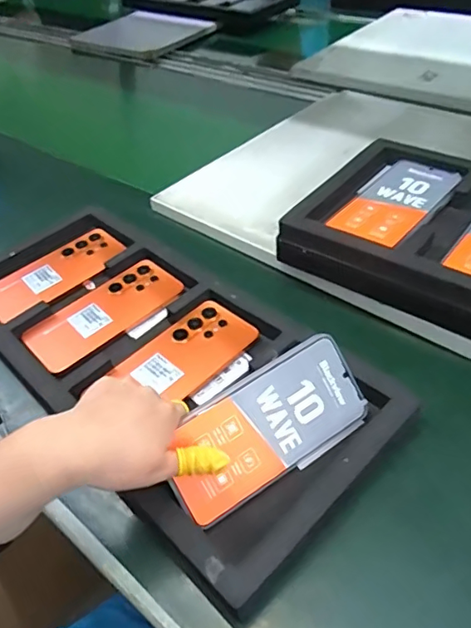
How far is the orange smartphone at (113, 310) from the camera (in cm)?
56.0
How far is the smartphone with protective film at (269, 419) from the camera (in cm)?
40.3
